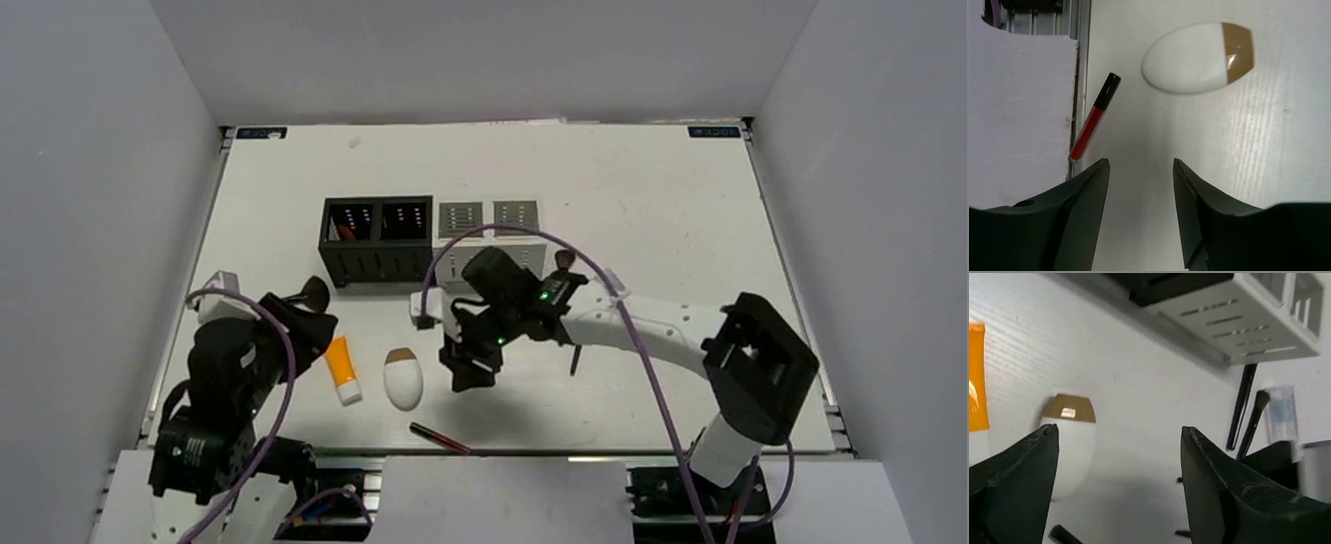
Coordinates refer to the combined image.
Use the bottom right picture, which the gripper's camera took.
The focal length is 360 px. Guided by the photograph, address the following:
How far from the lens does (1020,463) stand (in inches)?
3.98

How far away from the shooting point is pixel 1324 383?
77.1 centimetres

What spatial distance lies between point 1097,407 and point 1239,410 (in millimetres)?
252

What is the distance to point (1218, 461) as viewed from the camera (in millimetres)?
103

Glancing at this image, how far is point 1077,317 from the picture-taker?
369mm

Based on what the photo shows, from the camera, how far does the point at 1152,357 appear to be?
44.0 cm

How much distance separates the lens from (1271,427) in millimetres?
616

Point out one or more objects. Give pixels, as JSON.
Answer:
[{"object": "clear bottle", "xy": [1282, 413]}]

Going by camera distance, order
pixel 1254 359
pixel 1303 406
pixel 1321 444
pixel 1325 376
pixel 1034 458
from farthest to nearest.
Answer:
pixel 1325 376
pixel 1303 406
pixel 1254 359
pixel 1321 444
pixel 1034 458

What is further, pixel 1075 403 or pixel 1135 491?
pixel 1135 491

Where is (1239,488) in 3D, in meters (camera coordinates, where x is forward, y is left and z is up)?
(0.084, -0.020, -0.018)

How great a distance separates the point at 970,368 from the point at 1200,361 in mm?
305

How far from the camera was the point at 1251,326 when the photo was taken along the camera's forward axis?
0.410 metres

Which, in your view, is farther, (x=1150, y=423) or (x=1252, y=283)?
(x=1150, y=423)

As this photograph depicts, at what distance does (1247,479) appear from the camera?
0.300ft

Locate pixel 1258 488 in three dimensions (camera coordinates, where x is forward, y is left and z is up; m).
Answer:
(0.084, -0.024, -0.018)

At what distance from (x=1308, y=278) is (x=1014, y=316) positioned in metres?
0.353

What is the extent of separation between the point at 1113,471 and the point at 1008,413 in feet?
0.444
